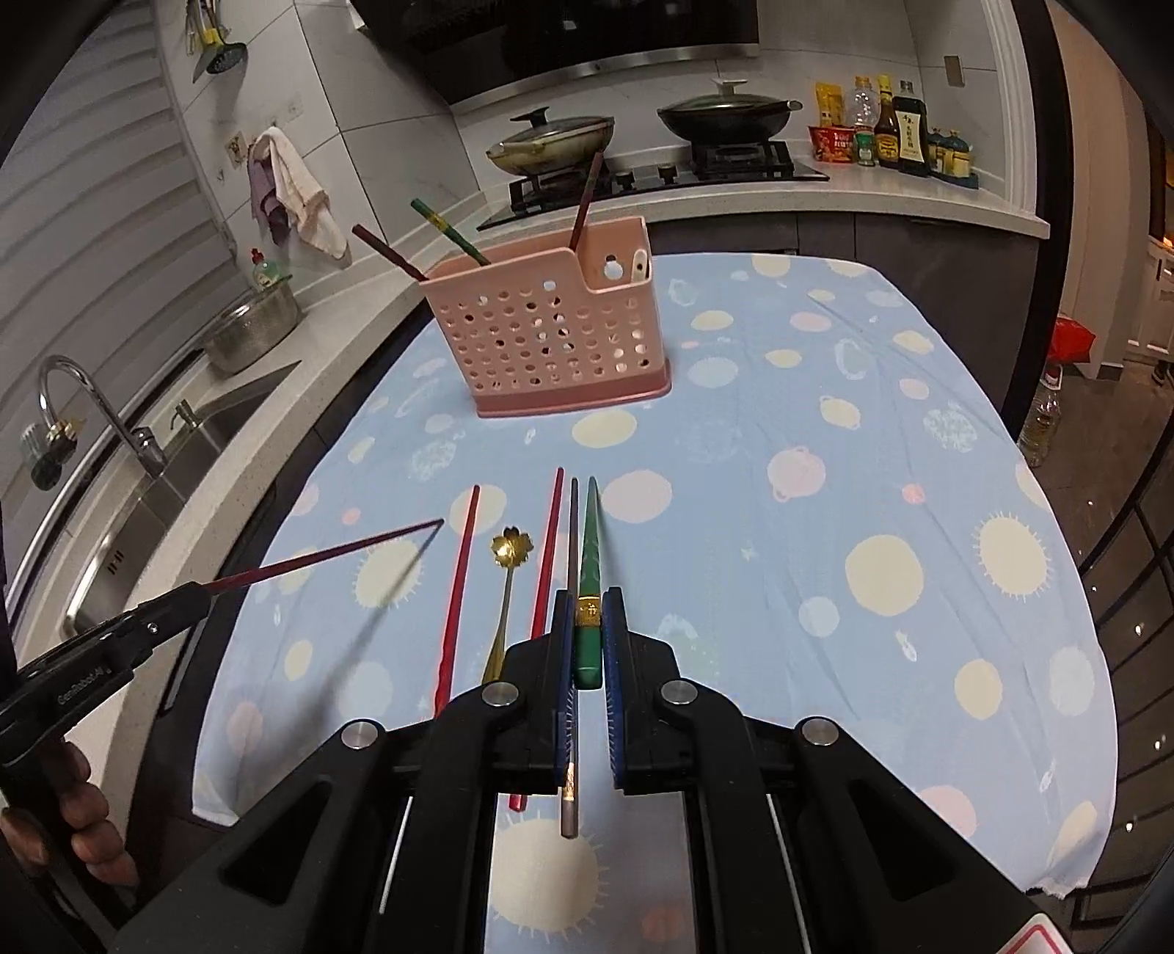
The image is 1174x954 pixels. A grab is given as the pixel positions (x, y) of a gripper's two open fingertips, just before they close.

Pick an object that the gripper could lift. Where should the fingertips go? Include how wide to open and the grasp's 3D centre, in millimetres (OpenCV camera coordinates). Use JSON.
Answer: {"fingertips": [[471, 573], [555, 522]], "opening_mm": 67, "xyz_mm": [-51, 37, 302]}

